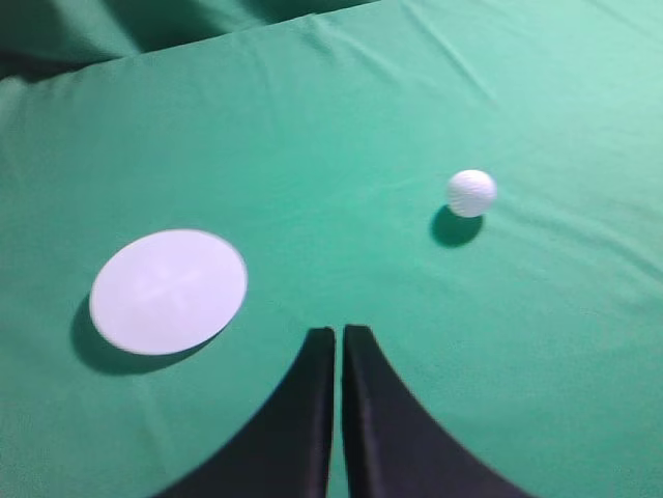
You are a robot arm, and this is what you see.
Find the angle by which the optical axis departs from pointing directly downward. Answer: 40°
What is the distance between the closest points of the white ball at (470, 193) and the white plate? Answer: 177 millimeters
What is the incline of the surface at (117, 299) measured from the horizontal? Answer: 9°
